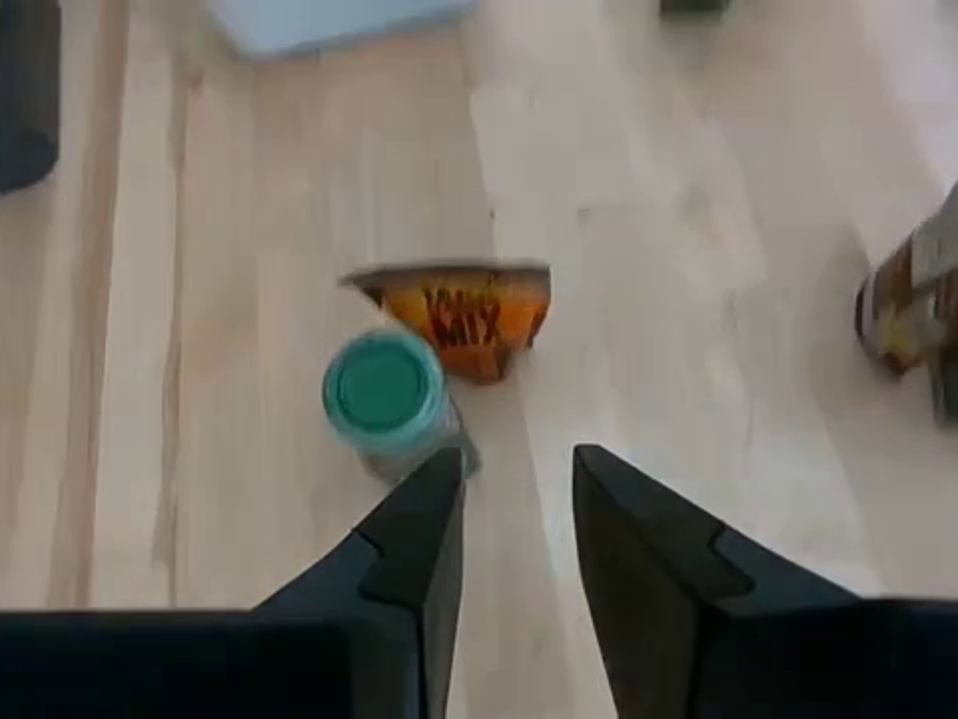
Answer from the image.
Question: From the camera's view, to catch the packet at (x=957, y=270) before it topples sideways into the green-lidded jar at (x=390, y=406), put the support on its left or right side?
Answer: left

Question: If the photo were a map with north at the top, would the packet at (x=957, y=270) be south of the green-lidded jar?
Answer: no

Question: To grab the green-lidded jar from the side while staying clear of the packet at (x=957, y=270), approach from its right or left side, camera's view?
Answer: left

